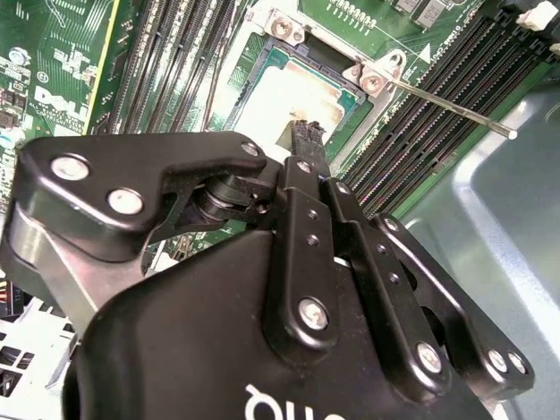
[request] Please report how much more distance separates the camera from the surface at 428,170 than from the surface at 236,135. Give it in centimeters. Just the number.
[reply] 7.0
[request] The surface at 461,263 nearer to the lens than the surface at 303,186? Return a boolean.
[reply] false
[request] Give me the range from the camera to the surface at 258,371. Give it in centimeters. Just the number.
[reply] 6.0
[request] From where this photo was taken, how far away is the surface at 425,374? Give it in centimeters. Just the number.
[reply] 6.9
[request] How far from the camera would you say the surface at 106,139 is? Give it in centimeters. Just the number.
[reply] 8.3
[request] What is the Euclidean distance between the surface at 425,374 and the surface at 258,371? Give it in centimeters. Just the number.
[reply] 3.3
